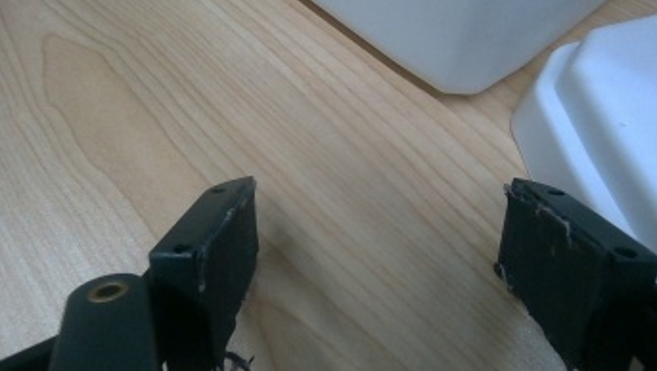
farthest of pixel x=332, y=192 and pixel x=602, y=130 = Pixel x=332, y=192.
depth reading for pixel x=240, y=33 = 15.0 cm.
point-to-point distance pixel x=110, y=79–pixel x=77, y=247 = 6.0 cm.
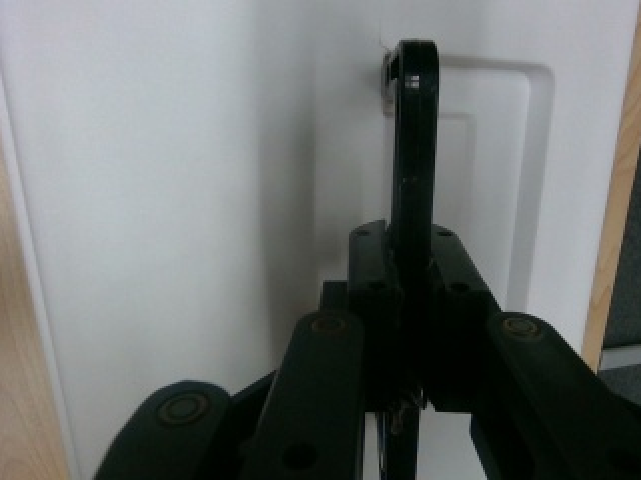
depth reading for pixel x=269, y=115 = 25.5 cm.
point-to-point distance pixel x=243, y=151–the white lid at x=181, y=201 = 4.5 cm.
